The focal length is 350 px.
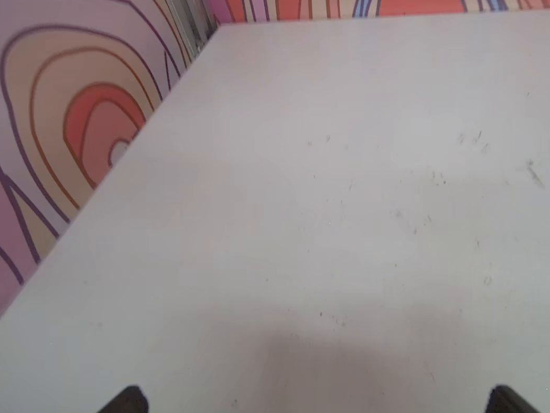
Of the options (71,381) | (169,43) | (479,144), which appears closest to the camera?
(71,381)

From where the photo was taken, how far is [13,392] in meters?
0.20

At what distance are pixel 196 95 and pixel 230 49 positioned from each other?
0.08 meters

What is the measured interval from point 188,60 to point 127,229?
301mm

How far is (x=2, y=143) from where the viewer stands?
11.69 inches

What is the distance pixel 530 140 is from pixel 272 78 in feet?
0.73

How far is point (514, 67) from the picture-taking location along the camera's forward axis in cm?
26.4

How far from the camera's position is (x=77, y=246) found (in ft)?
0.85

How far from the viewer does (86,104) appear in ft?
1.17

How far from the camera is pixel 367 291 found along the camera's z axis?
0.18 metres

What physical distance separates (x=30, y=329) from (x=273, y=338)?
148mm

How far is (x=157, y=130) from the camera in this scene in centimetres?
32.5

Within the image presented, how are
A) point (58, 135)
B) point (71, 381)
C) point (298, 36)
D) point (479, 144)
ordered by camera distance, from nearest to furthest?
point (71, 381) → point (479, 144) → point (58, 135) → point (298, 36)

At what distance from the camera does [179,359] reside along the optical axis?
0.19 m

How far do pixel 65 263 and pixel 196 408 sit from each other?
0.14 metres

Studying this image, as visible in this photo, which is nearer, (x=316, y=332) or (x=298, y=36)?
(x=316, y=332)

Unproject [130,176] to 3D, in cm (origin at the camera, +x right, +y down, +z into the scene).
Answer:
(-11.2, -2.3, 29.4)

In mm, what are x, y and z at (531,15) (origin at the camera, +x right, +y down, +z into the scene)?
(241, -168, 303)

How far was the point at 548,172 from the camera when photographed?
0.20 meters

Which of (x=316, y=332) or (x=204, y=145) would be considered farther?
(x=204, y=145)

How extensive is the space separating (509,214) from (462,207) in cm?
2.5

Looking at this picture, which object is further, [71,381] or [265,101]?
[265,101]

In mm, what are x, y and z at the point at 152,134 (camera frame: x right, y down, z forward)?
(-104, -59, 324)
